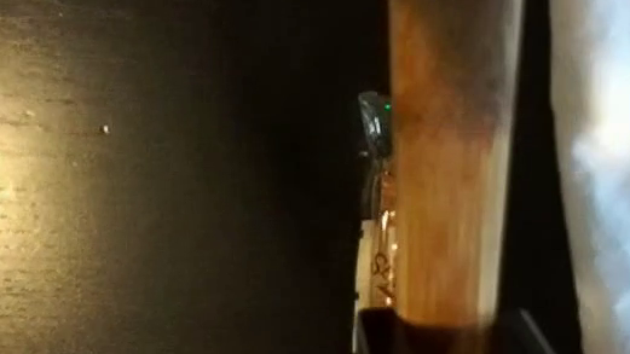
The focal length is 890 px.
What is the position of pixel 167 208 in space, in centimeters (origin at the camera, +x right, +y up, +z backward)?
(-5.5, -1.2, -32.9)

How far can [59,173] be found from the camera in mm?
327

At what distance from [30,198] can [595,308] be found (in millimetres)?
212

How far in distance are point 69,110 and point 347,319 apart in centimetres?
12.9

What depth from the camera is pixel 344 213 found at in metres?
0.332

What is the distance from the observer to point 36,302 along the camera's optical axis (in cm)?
33.0

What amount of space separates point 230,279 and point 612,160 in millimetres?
146

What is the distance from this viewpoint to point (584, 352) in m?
0.331

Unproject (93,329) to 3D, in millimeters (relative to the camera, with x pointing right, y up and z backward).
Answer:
(-84, -58, -332)

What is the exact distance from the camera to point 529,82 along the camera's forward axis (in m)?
0.331

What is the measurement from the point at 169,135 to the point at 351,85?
6.9cm

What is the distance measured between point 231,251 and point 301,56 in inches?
3.01

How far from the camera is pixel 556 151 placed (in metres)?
0.332

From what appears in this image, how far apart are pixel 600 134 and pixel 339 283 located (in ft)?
0.355

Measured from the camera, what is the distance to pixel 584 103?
32.2cm

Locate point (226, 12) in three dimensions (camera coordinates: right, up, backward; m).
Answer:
(-0.032, 0.058, -0.325)

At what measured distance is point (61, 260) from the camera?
0.329 m

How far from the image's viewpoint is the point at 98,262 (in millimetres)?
330
